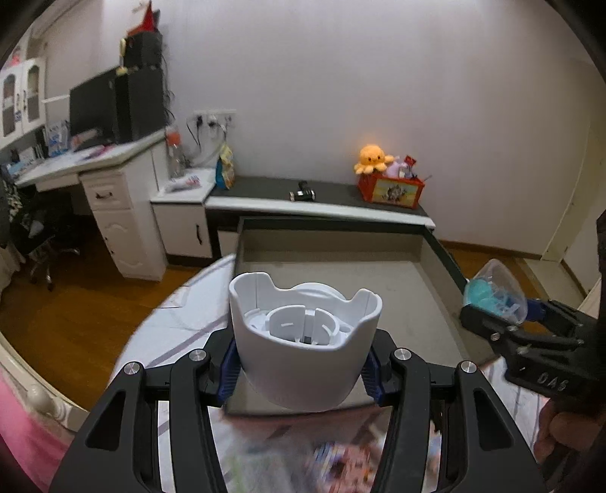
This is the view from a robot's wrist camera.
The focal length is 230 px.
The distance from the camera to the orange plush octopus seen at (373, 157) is 1.067 m.
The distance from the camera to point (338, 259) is 0.325 m.
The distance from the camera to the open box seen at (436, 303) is 0.274 m.
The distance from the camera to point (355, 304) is 0.097 m.
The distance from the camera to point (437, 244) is 0.296 m.
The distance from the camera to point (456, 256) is 1.551 m.
